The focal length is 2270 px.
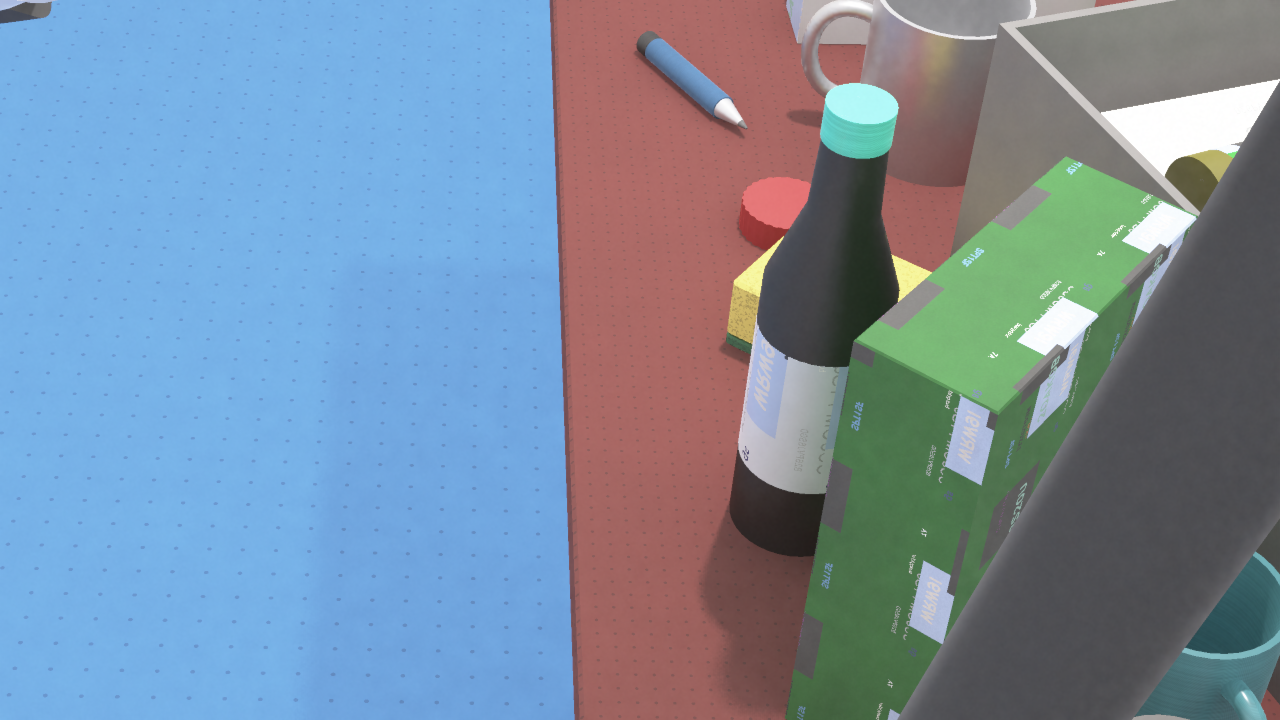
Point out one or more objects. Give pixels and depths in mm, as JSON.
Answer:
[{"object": "marker", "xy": [689, 78], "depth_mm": 1340}, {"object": "mug", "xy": [923, 74], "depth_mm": 1254}]

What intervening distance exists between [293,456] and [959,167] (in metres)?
1.24

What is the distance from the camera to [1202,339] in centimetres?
51.2

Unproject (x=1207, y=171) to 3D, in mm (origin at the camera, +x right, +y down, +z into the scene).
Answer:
(260, -86, 1042)

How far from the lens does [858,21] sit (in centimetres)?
139.8

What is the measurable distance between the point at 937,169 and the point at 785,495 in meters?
0.32

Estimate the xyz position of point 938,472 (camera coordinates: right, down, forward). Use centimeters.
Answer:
(11.2, 4.2, 85.0)

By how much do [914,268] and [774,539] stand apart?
19.1cm

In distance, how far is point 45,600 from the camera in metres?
2.20

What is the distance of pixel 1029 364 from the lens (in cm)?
84.1

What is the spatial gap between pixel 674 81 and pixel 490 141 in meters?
1.53

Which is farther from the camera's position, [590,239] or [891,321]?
[590,239]

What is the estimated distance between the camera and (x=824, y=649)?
3.083ft

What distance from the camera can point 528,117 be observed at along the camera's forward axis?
2.91m

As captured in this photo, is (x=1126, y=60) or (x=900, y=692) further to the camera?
(x=1126, y=60)

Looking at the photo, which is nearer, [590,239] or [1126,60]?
[1126,60]

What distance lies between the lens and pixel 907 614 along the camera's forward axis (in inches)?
35.37

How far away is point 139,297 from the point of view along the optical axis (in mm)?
2569
